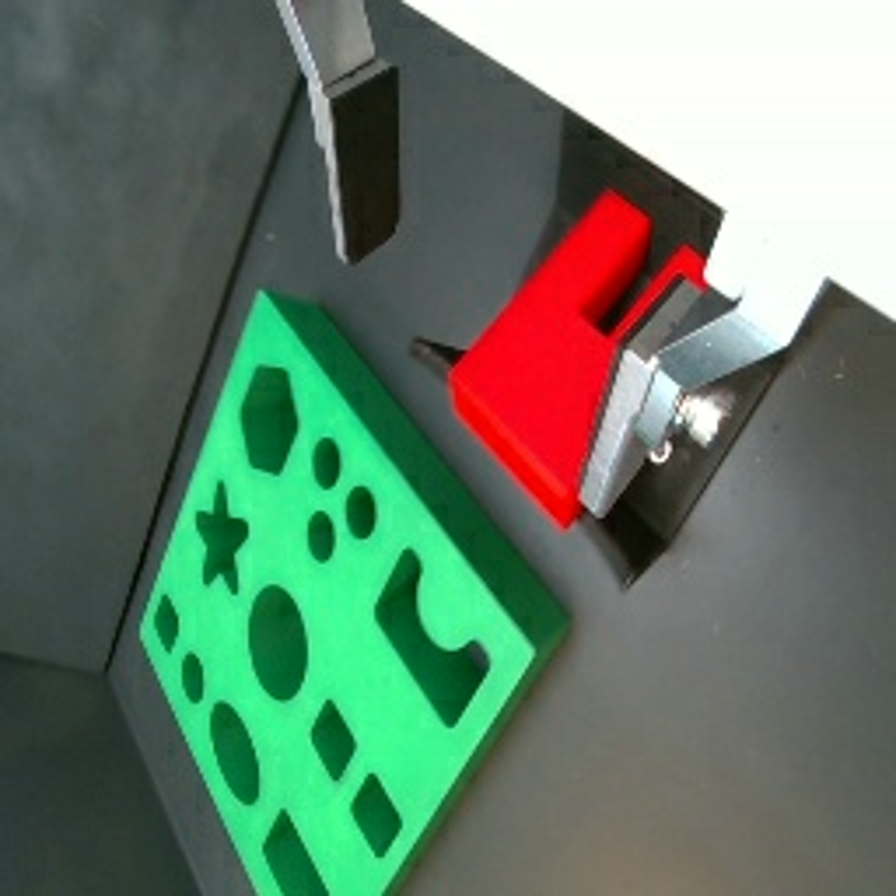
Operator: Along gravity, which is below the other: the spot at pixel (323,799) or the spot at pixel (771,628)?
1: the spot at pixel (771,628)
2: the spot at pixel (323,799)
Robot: 1
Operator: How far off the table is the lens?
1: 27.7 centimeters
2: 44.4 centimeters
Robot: 1
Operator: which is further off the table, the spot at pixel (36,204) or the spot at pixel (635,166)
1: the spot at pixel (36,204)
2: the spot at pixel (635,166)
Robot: 1
